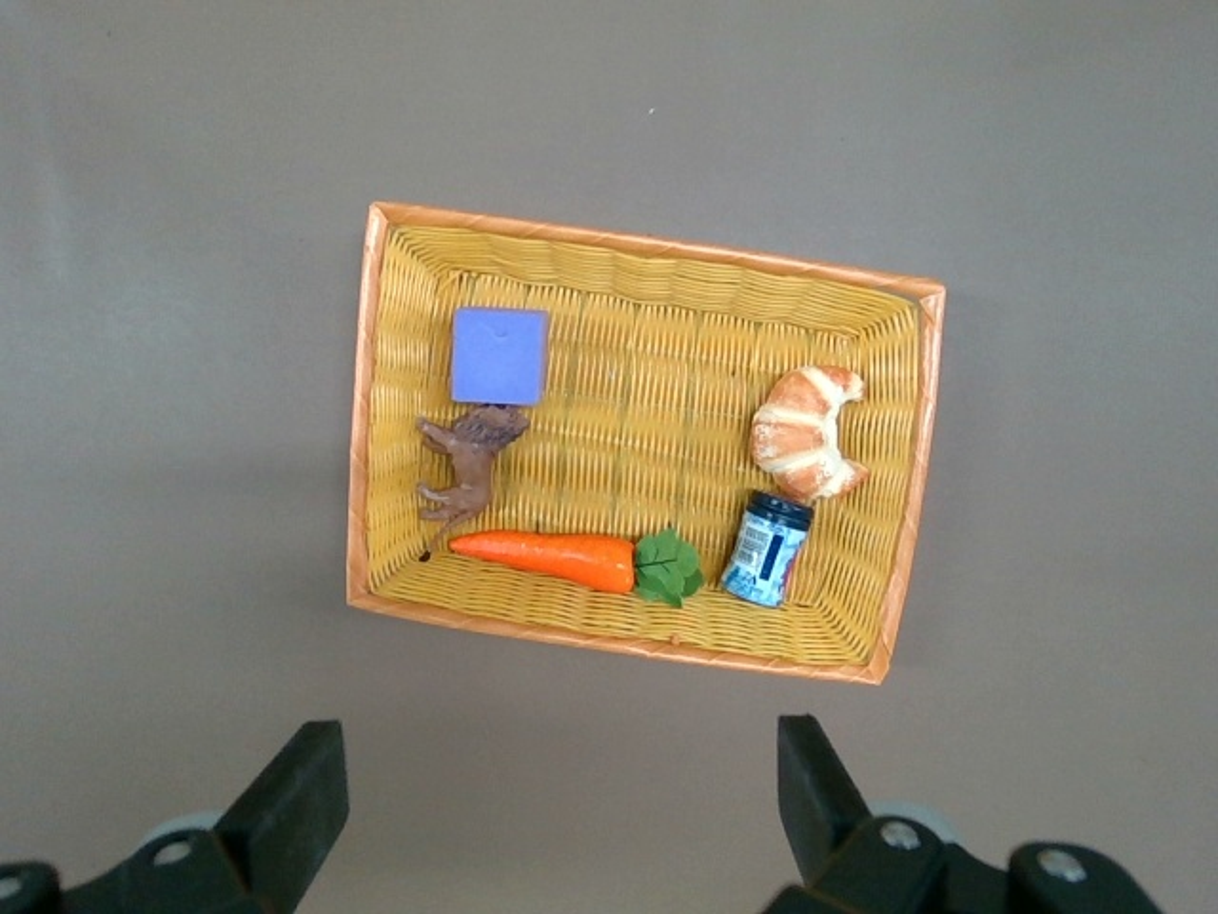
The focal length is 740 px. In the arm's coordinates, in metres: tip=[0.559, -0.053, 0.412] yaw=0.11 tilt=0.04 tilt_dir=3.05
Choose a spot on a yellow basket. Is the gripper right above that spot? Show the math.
Yellow basket: at (400, 240)
Where the gripper would land: (617, 481)
Error right in the picture ≈ -0.142 m
Error up in the picture ≈ 0.173 m
Picture right, in the arm's axes = (cos(yaw), sin(yaw)) = (cos(0.11), sin(0.11)) = (0.994, 0.110)
Picture up, in the arm's axes = (-sin(yaw), cos(yaw)) = (-0.110, 0.994)
Move = error right × picture right + error up × picture up = -0.142 × (0.994, 0.110) + 0.173 × (-0.110, 0.994) = (-0.160, 0.156) m
New position = tip + move = (0.559, -0.053) + (-0.160, 0.156) = (0.399, 0.103) m
Distance to move = √((-0.160)² + 0.156²) = 0.223 m
Lined up (within 0.02 m)? 0.223 ≥ 0.02, so no
